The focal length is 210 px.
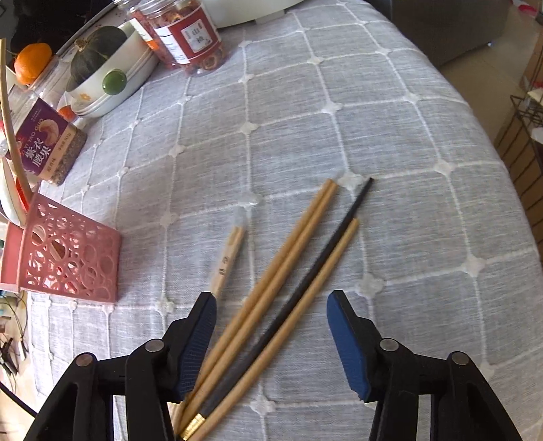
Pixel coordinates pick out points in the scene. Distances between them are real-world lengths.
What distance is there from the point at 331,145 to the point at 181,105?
0.174m

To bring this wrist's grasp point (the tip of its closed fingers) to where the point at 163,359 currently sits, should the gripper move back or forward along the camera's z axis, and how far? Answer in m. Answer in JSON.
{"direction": "back", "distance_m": 0.057}

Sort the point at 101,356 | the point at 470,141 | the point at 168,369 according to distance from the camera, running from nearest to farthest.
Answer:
1. the point at 168,369
2. the point at 470,141
3. the point at 101,356

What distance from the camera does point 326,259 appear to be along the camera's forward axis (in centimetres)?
15.0

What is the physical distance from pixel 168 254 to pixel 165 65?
27.6cm

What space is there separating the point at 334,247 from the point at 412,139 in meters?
0.104

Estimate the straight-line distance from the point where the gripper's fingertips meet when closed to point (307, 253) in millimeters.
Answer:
40

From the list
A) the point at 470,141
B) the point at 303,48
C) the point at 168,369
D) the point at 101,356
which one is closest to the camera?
the point at 168,369

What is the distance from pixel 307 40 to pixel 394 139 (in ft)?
0.536

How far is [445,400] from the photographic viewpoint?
0.050 metres

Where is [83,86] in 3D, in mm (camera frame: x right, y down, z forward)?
(-252, -189, 222)

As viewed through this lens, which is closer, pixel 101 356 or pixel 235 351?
pixel 235 351

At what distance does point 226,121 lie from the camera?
214mm

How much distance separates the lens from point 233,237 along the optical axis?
0.170m

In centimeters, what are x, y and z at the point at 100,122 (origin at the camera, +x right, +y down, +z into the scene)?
(-25.9, -15.9, 28.6)

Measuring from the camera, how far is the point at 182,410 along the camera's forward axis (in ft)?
0.452

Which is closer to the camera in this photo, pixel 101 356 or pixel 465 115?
pixel 465 115

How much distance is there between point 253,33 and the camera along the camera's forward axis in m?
0.251

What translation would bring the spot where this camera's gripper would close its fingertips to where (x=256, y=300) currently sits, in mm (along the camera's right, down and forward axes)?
(-11, 8, 22)

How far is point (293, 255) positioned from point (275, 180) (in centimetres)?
5.9

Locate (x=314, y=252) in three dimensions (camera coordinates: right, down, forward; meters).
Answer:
(0.026, 0.016, 0.156)

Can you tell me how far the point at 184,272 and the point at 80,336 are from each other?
161 mm

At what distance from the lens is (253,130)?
201 mm

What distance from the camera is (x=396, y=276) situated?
13.7cm

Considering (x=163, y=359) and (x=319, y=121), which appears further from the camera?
(x=319, y=121)

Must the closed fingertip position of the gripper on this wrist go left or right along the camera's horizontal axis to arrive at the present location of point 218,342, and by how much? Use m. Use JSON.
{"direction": "left", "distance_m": 0.037}

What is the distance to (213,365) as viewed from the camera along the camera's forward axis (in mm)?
144
